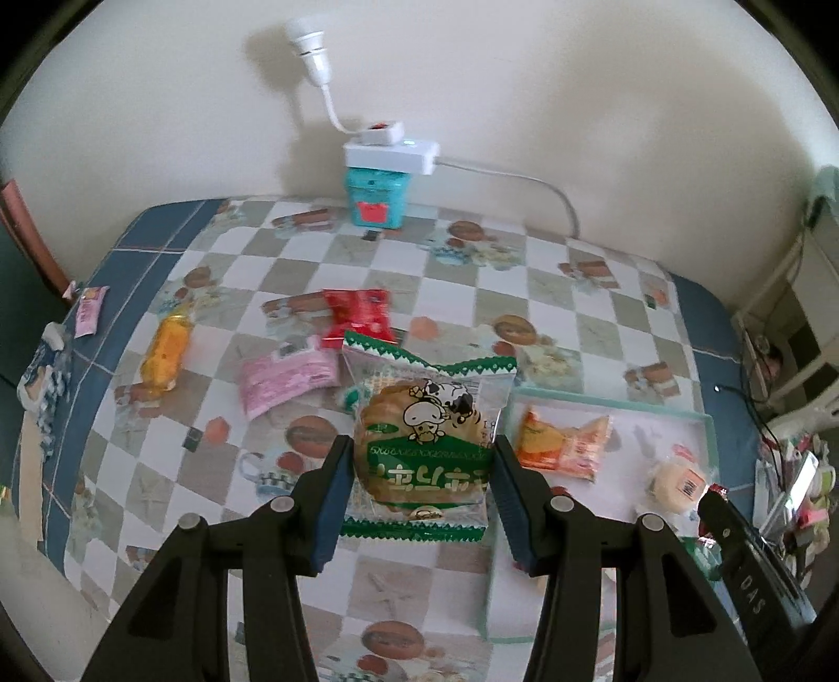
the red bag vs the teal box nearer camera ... The red bag
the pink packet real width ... 4.3 centimeters
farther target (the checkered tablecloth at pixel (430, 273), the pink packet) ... The checkered tablecloth
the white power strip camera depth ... 32.8 centimeters
